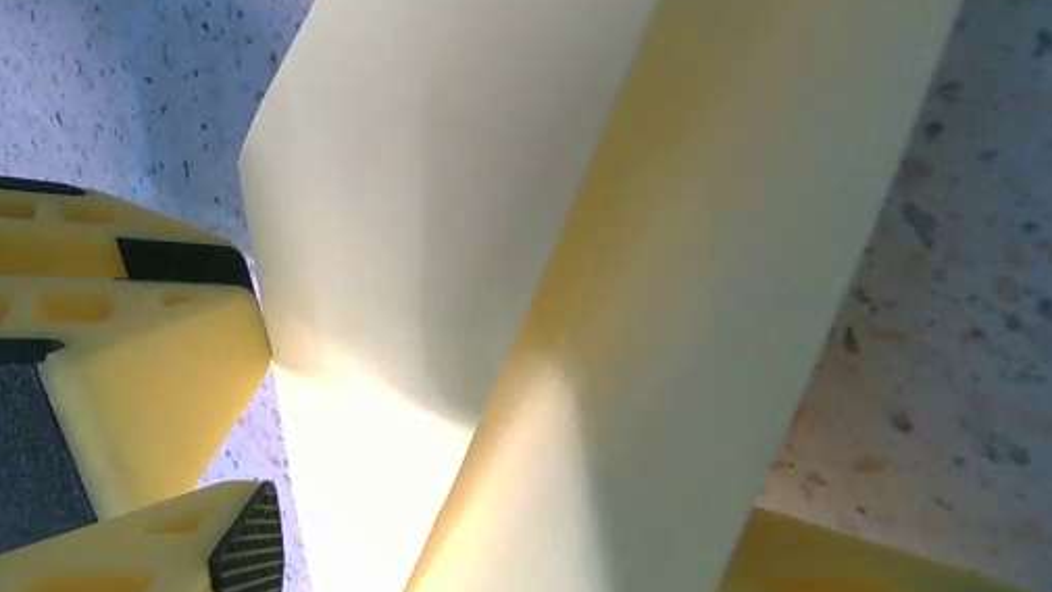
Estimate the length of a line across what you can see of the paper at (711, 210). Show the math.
Real span ~ 2.5 cm
Endpoints: (594, 159), (848, 270)
Span in the image = sqrt((848 - 594)**2 + (270 - 159)**2) = 277 px
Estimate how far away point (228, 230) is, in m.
0.174
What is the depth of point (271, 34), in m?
0.144
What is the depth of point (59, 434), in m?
0.100
